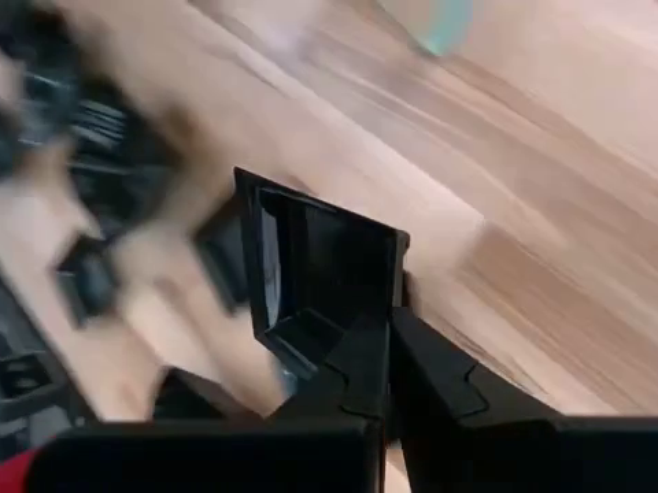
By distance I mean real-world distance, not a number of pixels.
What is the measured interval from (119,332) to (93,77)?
0.640 feet

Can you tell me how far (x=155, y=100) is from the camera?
0.31 metres

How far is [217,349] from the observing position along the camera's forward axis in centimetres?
29.2

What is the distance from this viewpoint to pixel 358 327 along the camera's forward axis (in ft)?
0.29

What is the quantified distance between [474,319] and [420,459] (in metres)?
0.14

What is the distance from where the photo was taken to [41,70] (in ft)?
1.15

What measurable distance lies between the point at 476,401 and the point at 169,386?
10.85 inches

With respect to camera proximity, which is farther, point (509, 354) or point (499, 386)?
point (509, 354)

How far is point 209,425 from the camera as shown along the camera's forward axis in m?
0.04

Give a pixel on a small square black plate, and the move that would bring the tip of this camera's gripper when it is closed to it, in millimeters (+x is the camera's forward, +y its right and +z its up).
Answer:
(321, 275), offset (22, -18, 10)

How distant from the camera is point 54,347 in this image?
1.328 ft

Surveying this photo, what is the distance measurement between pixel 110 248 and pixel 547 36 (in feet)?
1.06

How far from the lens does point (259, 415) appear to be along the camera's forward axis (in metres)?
0.27

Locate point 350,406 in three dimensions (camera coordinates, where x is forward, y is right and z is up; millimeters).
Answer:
(60, 3, -22)

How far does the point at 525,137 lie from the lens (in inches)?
7.29

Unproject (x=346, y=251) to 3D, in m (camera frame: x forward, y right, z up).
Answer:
(0.121, 0.005, -0.001)

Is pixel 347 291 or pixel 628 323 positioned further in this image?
pixel 628 323

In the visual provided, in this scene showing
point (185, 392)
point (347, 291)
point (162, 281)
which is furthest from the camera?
point (162, 281)
